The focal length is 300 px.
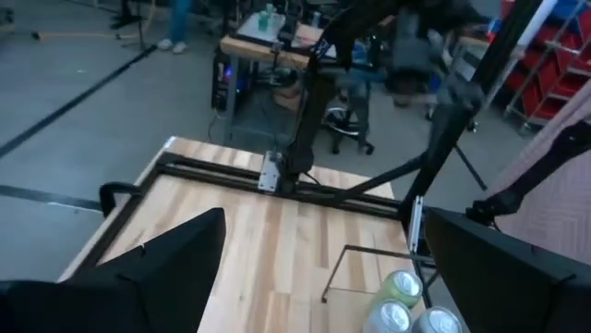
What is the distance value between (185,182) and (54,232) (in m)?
1.15

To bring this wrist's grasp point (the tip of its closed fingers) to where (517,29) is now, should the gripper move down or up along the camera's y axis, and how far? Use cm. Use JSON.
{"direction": "up", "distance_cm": 31.9}

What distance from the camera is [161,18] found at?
4.02 m

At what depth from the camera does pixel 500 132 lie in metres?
3.68

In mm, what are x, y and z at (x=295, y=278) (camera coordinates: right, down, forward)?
(-5, 254, 698)

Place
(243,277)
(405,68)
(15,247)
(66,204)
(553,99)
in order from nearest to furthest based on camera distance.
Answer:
(405,68), (243,277), (15,247), (66,204), (553,99)

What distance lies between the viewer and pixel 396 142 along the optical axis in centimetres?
290.5

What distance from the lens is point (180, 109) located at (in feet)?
8.95

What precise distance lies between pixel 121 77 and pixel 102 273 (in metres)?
3.52

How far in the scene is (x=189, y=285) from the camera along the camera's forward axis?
0.08 m

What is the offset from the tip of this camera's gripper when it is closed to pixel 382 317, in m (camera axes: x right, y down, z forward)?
(0.127, 0.220, 0.372)

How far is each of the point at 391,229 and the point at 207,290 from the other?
2.953 ft

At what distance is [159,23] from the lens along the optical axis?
4019 millimetres

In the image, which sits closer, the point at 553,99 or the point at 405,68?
the point at 405,68

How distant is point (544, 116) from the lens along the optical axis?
11.684 feet

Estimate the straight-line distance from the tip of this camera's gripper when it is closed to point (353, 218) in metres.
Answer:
0.84

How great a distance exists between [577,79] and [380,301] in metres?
4.17

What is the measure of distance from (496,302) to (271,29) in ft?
8.12

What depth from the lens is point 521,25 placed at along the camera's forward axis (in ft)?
2.05

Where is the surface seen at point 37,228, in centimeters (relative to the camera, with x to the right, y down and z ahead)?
(-132.4, 29.4, 150.0)

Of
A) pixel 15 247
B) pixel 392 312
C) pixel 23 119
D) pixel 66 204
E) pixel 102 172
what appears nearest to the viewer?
pixel 392 312

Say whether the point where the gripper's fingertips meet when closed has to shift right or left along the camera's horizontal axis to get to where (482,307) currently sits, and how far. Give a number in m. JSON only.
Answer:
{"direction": "right", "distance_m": 0.039}

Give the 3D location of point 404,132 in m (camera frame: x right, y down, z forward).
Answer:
(1.114, -0.391, 3.145)

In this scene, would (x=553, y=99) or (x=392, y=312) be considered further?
(x=553, y=99)

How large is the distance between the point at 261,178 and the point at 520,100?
4.24 metres

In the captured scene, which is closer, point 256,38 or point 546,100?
point 256,38

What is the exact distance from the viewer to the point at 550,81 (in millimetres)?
3395
